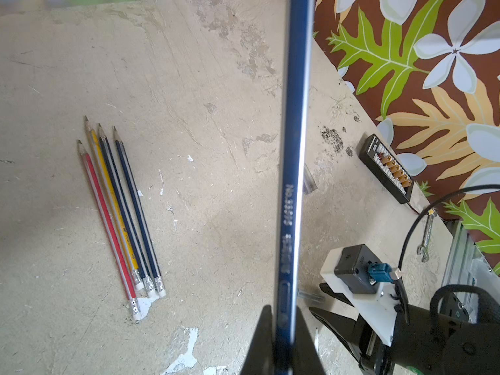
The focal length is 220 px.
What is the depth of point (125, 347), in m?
0.21
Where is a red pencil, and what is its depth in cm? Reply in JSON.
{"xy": [98, 196], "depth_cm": 22.9}
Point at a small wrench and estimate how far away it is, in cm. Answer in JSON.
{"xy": [423, 249], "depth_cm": 46.8}
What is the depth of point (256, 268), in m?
0.29
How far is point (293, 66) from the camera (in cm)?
5.9
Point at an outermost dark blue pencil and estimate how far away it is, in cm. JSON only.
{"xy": [151, 256], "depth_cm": 23.3}
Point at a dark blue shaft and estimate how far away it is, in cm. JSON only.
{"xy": [291, 234], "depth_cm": 6.3}
